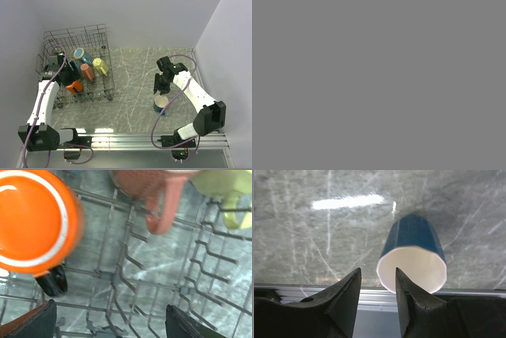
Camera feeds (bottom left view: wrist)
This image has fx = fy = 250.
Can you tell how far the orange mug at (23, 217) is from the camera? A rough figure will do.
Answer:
0.18 m
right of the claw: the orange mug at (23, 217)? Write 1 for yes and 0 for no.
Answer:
0
